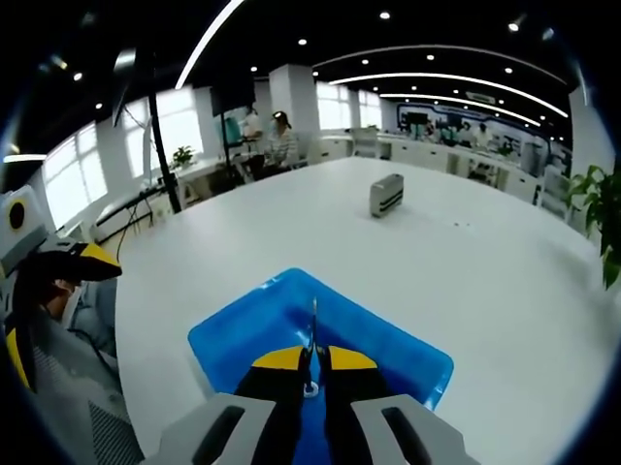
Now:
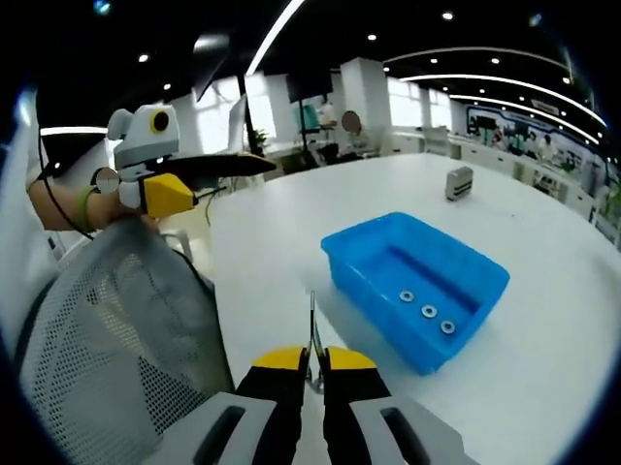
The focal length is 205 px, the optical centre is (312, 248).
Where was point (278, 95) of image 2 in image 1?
[204, 108]
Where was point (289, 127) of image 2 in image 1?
[214, 141]
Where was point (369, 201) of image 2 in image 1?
[276, 235]
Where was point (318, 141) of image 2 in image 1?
[243, 154]
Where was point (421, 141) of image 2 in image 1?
[349, 143]
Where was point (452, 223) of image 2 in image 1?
[378, 252]
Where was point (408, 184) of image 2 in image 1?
[326, 201]
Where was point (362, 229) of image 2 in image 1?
[242, 306]
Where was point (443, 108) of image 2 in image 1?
[373, 108]
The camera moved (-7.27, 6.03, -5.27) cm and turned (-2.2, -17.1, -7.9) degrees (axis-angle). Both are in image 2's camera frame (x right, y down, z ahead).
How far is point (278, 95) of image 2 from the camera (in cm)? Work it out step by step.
In image 1: (204, 108)
Lens distortion: too large to triangulate
Estimated depth ≈ 337.4 cm
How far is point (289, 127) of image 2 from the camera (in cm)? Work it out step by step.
In image 1: (214, 141)
Lens distortion: too large to triangulate
Estimated depth ≈ 381.4 cm
